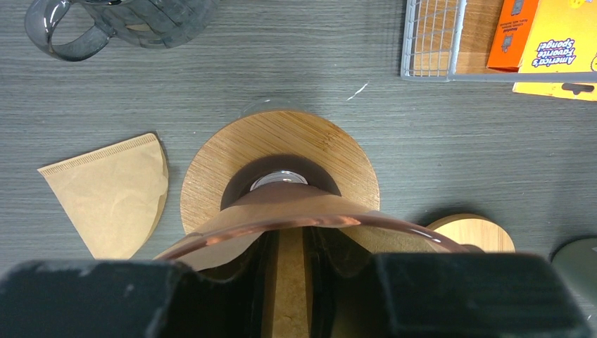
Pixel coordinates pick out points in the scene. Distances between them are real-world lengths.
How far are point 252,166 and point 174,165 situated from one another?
0.175m

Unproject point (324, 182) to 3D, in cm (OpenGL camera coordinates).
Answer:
(1.2, -0.6, -14.7)

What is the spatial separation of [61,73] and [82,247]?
171 millimetres

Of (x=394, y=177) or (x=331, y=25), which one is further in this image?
(x=394, y=177)

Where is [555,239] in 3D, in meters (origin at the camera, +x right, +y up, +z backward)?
(0.294, -0.079, -0.344)

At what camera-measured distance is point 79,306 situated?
3.0 centimetres

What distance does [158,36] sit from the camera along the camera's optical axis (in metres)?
0.221

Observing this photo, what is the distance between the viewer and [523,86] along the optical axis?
0.755ft

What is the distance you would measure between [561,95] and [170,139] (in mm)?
328

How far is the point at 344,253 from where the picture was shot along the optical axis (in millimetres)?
80

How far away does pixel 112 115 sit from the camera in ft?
0.889

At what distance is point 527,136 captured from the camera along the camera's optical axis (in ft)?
0.994

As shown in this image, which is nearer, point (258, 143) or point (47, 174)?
point (258, 143)

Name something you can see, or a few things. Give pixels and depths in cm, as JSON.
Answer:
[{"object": "dripper", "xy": [278, 152], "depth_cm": 14.3}, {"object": "coffee filter", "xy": [218, 248], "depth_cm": 8.5}]

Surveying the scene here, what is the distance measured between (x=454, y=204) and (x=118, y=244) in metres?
0.345

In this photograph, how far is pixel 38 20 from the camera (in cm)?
17.5

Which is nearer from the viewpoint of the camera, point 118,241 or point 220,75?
point 220,75

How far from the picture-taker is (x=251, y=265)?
7.2cm
